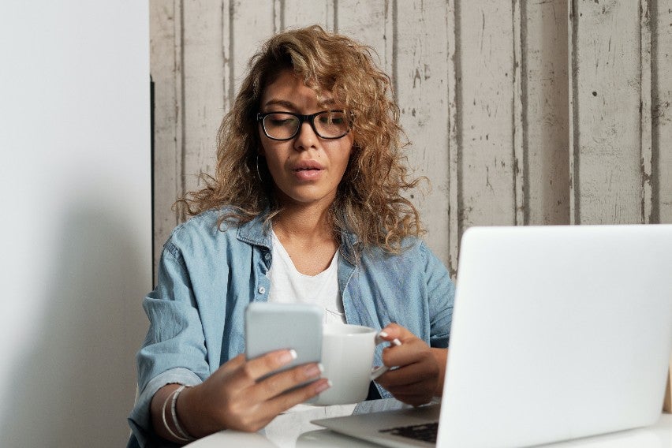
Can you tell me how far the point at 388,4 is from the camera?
7.02 ft

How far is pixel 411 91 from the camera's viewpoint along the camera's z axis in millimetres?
2123

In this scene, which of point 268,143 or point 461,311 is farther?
point 268,143

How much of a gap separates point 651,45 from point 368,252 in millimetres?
913

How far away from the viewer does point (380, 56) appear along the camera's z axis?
2.15 metres

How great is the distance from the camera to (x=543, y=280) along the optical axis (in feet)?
2.20

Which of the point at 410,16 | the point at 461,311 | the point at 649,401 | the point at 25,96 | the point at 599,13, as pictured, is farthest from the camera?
the point at 410,16

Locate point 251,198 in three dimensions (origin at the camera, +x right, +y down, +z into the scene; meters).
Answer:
(-0.19, -0.06, 1.54)

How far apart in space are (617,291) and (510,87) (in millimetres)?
1407

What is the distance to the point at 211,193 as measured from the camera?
5.45ft

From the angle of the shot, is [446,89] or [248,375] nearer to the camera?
[248,375]

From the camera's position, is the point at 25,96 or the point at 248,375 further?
the point at 25,96

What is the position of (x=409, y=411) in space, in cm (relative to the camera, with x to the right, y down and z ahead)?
(10, 25, 94)

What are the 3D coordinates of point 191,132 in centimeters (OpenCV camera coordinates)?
(-48, -30, 229)

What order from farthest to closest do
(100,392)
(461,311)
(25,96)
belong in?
(100,392) > (25,96) > (461,311)

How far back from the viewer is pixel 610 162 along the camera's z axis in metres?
1.80

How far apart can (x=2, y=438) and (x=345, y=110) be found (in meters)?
0.85

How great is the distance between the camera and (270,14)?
2242 mm

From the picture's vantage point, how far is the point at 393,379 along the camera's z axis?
0.95m

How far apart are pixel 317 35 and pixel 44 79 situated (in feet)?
1.92

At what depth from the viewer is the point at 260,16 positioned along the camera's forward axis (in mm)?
2248

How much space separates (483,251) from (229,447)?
361mm

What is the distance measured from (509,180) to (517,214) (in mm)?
104
